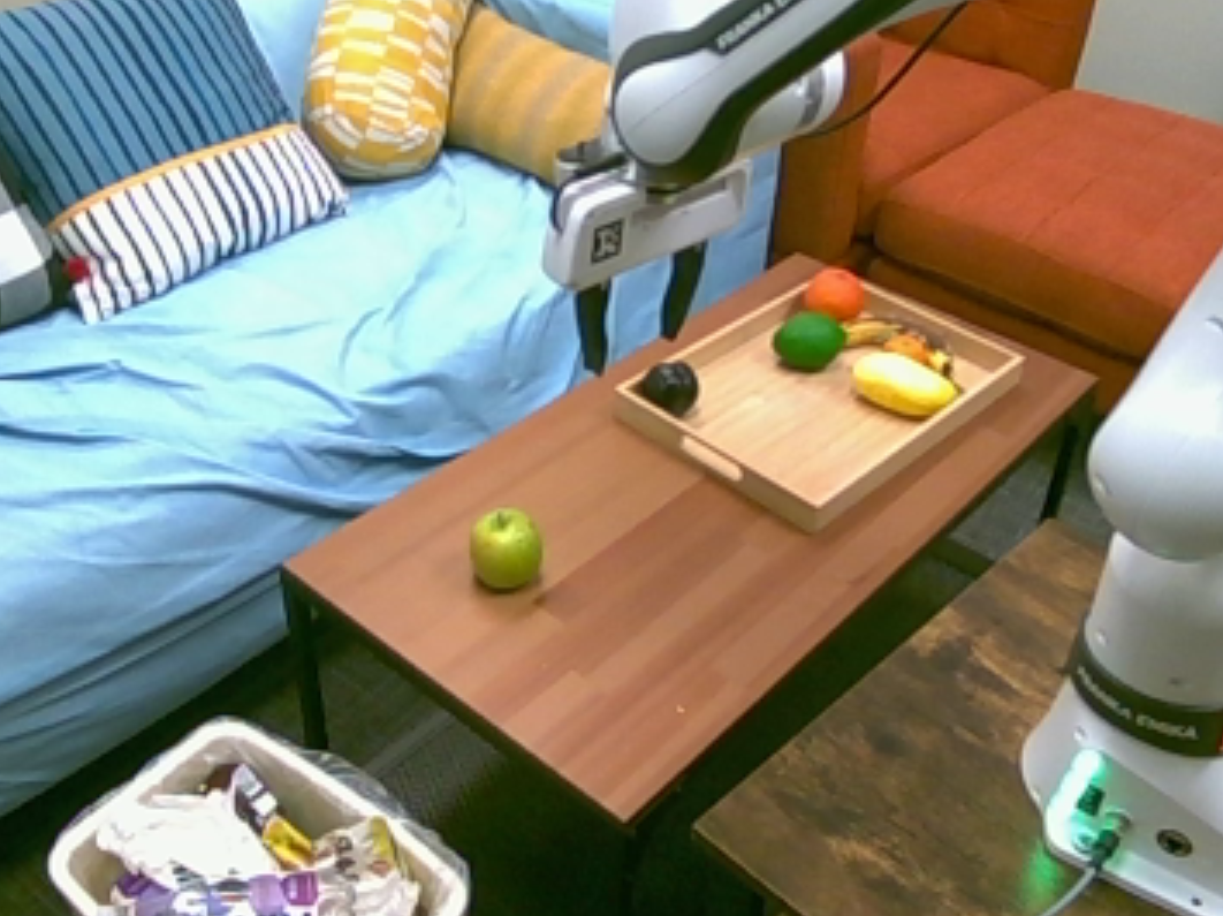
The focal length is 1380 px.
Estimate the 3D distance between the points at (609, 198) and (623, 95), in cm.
14.2
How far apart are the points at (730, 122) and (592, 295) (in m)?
0.253
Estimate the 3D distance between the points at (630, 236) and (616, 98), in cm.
17.9
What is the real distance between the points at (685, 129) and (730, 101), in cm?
3.6
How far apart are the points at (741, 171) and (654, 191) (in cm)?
10.0
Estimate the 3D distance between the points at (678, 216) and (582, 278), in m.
0.106
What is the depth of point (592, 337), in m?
1.124
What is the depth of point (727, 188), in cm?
113.1
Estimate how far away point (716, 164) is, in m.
0.898
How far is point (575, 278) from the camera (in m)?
1.052
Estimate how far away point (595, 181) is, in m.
1.039
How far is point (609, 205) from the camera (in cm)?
104.0
